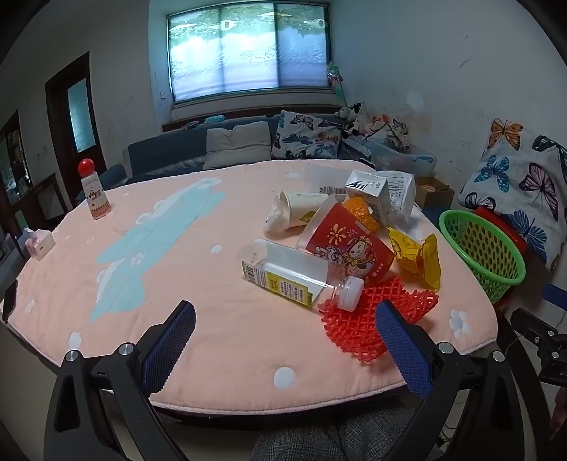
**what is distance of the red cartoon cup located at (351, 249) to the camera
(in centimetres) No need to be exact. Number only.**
26

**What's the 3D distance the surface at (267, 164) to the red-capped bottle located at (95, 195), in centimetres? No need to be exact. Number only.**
58

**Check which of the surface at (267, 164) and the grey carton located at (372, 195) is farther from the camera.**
surface at (267, 164)

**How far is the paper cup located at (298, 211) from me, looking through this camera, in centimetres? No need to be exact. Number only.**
38

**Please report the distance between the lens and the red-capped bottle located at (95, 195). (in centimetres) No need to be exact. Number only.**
49

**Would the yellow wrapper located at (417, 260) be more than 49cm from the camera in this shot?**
no

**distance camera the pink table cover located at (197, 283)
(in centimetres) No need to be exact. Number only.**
31

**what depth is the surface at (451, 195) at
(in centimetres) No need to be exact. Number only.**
102

